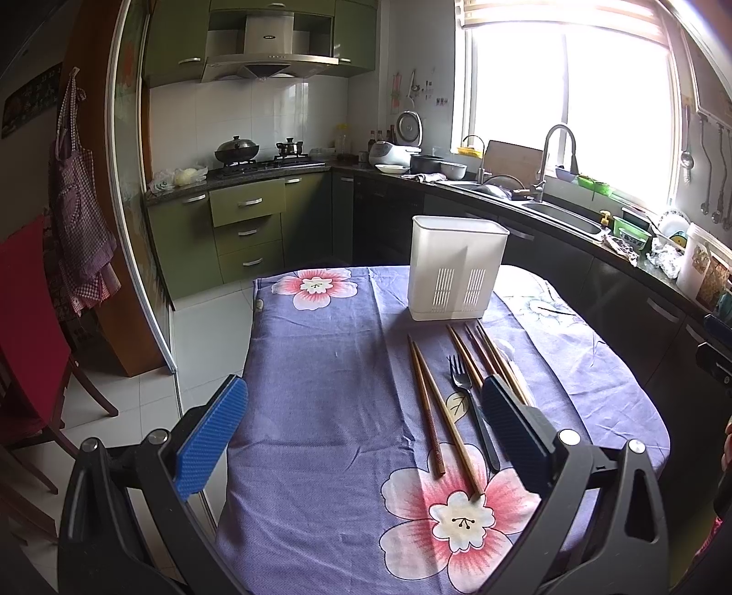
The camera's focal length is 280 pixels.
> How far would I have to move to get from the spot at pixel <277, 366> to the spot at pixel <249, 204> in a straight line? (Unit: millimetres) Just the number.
1444
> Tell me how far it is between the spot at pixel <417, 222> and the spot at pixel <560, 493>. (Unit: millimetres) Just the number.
379
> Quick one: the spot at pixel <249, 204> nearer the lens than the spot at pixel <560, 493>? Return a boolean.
False
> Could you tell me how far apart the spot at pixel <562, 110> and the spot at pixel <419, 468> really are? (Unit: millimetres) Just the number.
1740
